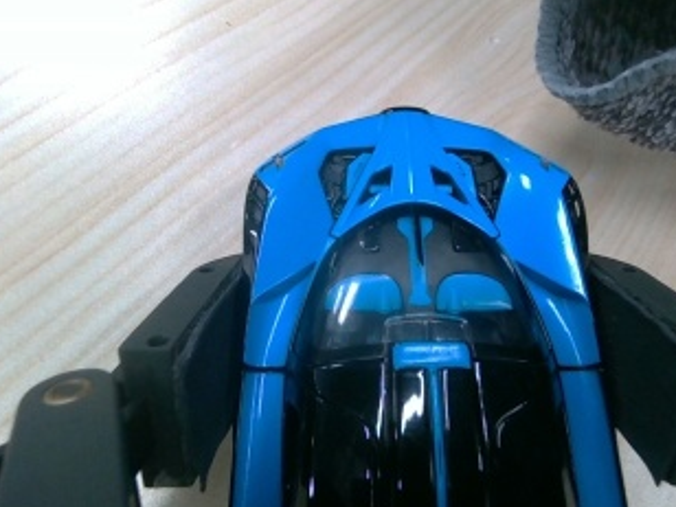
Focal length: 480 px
> ok so the point at (x=639, y=181) and the blue toy car at pixel (x=415, y=321), which one is further away from the camera in this shot
Answer in a sentence.
I'd go with the point at (x=639, y=181).
> Out of the point at (x=102, y=115) and the point at (x=167, y=459), which one is the farther away? Tell me briefly.
Looks like the point at (x=102, y=115).
> Out of the point at (x=20, y=174) and the point at (x=207, y=310), which is closer in? Answer in a sentence.
The point at (x=207, y=310) is nearer.
> Estimate depth: the point at (x=183, y=53). Report lengths in cm. Answer in a sentence.
The depth is 14.7 centimeters.
> What's the depth to the point at (x=5, y=290) (cm)? Answer in a sentence.
It's 11.3 centimeters away.
